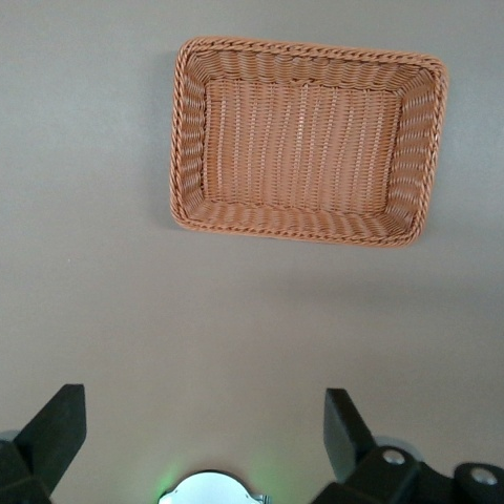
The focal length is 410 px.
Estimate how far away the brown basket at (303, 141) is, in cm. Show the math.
Actual size ≈ 34.1 cm
Edge pixels: (173, 130), (436, 153)
Apparent size = √((436 − 173)² + (153 − 130)²) = 264 px
Depth = focal length × actual size / apparent size = 410 × 34.1 / 264 = 53.0 cm
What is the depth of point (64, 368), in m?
0.683
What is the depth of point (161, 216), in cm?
62.0
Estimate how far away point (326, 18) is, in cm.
55.1
